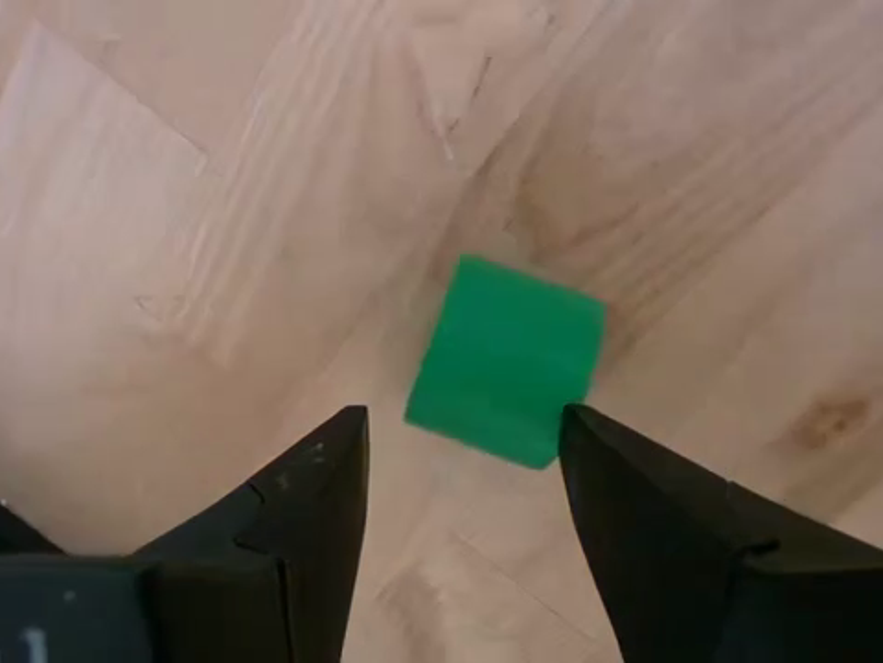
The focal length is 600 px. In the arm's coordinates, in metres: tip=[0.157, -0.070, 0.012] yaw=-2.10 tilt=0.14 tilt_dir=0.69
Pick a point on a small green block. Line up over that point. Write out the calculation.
Small green block: pixel (506, 360)
Where the gripper would land: (462, 429)
Offset right in the image ~ 0.007 m
Offset up in the image ~ 0.014 m
Image right, in the arm's axes = (cos(yaw), sin(yaw)) = (cos(-2.10), sin(-2.10)) = (-0.505, -0.863)
Image up, in the arm's axes = (-sin(yaw), cos(yaw)) = (0.863, -0.505)
Move = offset right * image right + offset up * image up = 0.007 * (-0.505, -0.863) + 0.014 * (0.863, -0.505) = (0.009, -0.013) m
Goal = tip + move = (0.157, -0.070) + (0.009, -0.013) = (0.166, -0.083) m
Distance to move = sqrt(0.009**2 + (-0.013)**2) = 0.016 m
Lined up before the move (within 0.02 m)? 0.016 < 0.02, so yes
